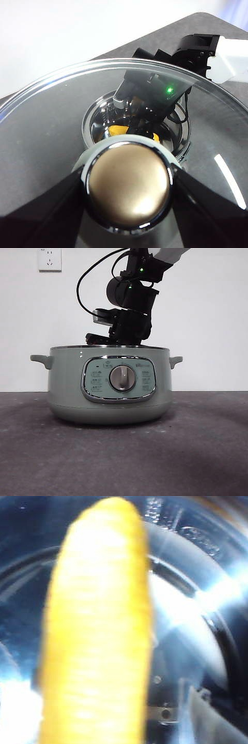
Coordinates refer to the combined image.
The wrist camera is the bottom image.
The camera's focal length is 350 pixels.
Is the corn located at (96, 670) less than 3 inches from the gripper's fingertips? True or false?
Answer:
True
